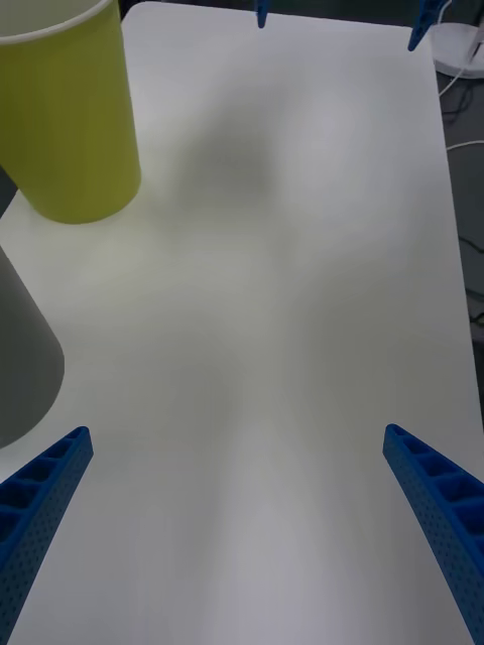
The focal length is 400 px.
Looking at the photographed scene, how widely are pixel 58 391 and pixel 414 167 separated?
1.847 feet

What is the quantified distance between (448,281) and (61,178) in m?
0.472

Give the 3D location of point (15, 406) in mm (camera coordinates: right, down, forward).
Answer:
(-198, 72, 347)

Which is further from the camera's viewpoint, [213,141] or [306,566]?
[213,141]

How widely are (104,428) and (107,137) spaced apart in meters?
0.313

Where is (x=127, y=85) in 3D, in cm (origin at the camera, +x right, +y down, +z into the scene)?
(-12.6, -26.8, 43.9)

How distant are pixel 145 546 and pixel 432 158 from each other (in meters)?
0.627

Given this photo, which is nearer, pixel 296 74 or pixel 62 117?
pixel 62 117

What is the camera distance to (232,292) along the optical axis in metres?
0.469

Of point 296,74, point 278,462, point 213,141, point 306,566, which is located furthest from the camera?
point 296,74

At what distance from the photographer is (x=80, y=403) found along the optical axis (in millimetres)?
402

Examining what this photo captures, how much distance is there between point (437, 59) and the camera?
79.61 inches

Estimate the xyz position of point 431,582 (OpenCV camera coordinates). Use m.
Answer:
(0.161, 0.218, 0.332)

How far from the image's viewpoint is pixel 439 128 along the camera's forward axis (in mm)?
625

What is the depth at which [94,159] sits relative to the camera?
1.455 feet

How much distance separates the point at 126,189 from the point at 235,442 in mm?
352

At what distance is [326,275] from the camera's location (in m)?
0.482

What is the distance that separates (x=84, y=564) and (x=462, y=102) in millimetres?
2399

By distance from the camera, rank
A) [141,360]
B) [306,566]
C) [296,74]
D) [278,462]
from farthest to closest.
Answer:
[296,74]
[141,360]
[278,462]
[306,566]

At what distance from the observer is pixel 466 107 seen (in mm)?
1910

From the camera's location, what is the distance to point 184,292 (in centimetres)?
46.8

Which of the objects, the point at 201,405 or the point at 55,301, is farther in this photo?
the point at 55,301

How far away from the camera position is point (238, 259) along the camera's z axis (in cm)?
49.2
